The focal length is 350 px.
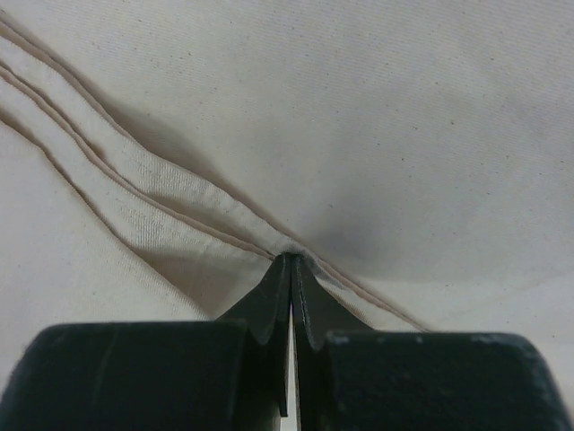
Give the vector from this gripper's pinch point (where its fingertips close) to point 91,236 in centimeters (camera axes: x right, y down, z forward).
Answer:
(-9.0, -1.1, 0.9)

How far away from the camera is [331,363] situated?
0.104 feet

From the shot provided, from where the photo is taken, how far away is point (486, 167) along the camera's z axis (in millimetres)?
110

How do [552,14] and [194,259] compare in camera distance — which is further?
[194,259]

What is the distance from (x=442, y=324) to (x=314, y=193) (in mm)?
84

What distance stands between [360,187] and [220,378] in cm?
10.1

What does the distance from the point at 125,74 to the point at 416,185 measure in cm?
10.5

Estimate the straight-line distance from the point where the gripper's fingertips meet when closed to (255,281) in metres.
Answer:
0.018

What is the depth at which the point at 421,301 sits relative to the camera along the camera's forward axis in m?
0.149

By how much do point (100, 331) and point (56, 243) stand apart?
0.163 metres

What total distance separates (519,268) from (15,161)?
200mm

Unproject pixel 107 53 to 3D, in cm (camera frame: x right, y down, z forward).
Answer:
(-6.1, -5.5, 11.4)

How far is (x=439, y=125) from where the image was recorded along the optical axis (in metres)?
0.106

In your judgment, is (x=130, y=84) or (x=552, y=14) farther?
(x=130, y=84)

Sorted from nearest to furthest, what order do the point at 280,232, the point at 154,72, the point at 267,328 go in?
the point at 267,328
the point at 154,72
the point at 280,232

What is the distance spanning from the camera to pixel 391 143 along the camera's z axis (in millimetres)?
112

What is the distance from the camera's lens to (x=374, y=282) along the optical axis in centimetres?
14.8

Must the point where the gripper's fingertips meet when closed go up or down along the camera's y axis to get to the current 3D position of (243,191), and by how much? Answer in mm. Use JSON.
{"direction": "up", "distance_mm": 29}

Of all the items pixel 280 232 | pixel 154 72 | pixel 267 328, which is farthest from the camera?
pixel 280 232

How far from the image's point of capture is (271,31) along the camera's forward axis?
0.328ft

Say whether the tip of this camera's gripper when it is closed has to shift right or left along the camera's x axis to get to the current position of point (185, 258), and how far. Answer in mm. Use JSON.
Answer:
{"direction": "left", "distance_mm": 44}

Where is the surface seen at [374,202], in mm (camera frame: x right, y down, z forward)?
(29, -7, 126)

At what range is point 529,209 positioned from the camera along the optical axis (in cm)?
11.6

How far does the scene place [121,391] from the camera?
30 millimetres

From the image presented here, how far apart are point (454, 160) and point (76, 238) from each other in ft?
0.530

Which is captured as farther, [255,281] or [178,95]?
[255,281]

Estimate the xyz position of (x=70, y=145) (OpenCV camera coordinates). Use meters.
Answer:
(-0.085, -0.028, 0.132)
